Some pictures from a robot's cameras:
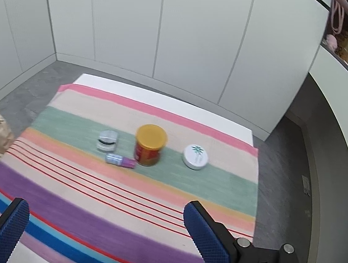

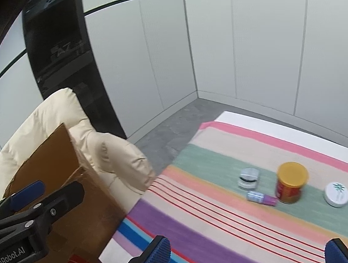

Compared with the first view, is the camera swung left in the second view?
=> yes
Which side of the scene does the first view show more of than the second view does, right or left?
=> right
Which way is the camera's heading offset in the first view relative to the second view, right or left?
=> right
